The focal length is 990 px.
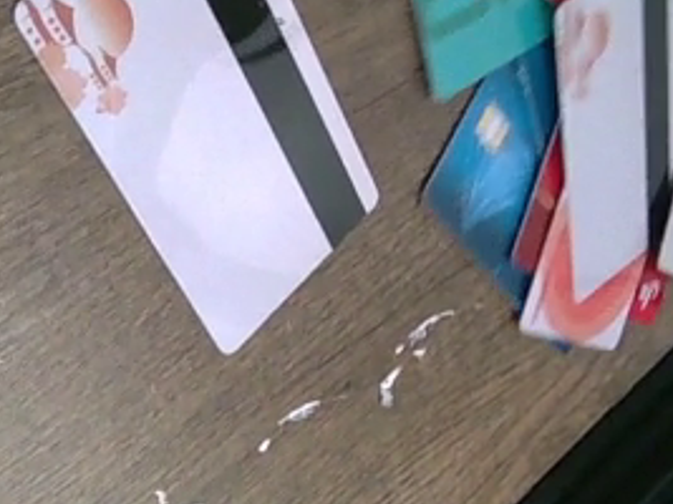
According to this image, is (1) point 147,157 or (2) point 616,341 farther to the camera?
(2) point 616,341

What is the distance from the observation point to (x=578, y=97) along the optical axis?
27.9 cm

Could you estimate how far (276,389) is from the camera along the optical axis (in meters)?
0.221

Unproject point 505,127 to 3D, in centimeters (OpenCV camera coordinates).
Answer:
(4.1, -3.1, 25.9)

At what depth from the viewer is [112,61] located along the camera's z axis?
177 mm

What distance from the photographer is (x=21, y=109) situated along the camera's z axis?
16.6 centimetres

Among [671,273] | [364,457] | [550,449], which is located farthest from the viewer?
[671,273]

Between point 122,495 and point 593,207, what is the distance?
0.163m

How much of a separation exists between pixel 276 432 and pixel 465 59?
9.9cm

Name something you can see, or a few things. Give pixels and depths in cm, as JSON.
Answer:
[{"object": "white striped card", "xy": [195, 104], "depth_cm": 19.2}]

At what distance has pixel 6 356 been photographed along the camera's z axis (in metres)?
0.172

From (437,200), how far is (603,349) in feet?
0.319

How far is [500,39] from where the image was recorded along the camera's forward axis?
25.3cm

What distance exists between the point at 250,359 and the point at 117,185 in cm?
5.3

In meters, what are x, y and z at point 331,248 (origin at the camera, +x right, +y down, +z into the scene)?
(-0.002, -0.001, 0.225)

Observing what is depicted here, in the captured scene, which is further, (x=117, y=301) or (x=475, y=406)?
(x=475, y=406)

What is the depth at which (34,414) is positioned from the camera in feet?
0.584

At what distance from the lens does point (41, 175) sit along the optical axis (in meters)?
0.171
